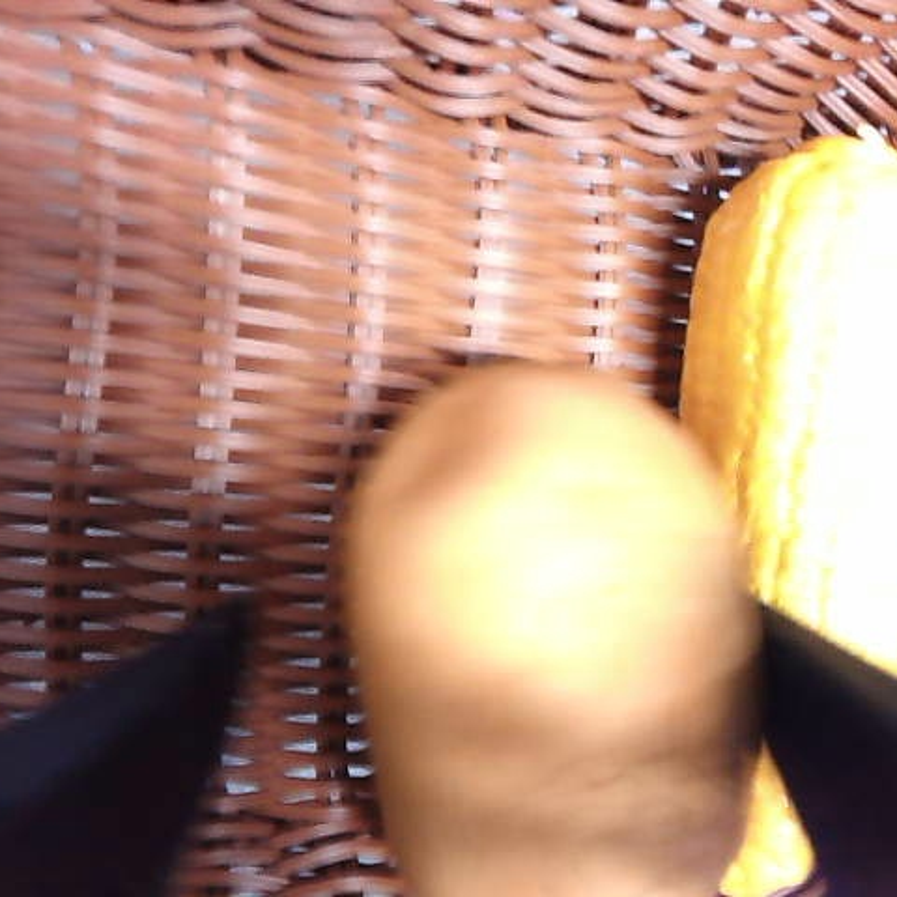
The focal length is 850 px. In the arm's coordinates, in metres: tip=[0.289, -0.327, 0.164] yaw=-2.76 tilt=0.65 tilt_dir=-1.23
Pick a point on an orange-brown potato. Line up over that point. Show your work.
Orange-brown potato: pixel (554, 638)
Going straight down, the gripper lands at: (491, 621)
Gap right in the image ≈ 0.006 m
Gap up in the image ≈ -0.004 m
Image right, in the arm's axes = (cos(yaw), sin(yaw)) = (cos(-2.76), sin(-2.76)) = (-0.928, -0.372)
Image up, in the arm's axes = (-sin(yaw), cos(yaw)) = (0.372, -0.928)
Move = gap right * image right + gap up * image up = 0.006 * (-0.928, -0.372) + (-0.004) * (0.372, -0.928) = (-0.007, 0.001) m
Goal = tip + move = (0.289, -0.327) + (-0.007, 0.001) = (0.282, -0.326) m
Length of the move = sqrt((-0.007)^2 + 0.001^2) = 0.007 m
Lined up before the move (within 0.02 m)? 0.007 < 0.02, so yes
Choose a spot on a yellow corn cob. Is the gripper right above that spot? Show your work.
Yellow corn cob: pixel (843, 374)
Going straight down, the gripper lands at: (491, 621)
Gap right in the image ≈ 0.051 m
Gap up in the image ≈ 0.035 m
Image right, in the arm's axes = (cos(yaw), sin(yaw)) = (cos(-2.76), sin(-2.76)) = (-0.928, -0.372)
Image up, in the arm's axes = (-sin(yaw), cos(yaw)) = (0.372, -0.928)
Move = gap right * image right + gap up * image up = 0.051 * (-0.928, -0.372) + 0.035 * (0.372, -0.928) = (-0.034, -0.051) m
Goal = tip + move = (0.289, -0.327) + (-0.034, -0.051) = (0.255, -0.378) m
Length of the move = sqrt((-0.034)^2 + (-0.051)^2) = 0.061 m
Lined up (within 0.02 m)? 0.061 >= 0.02, so no
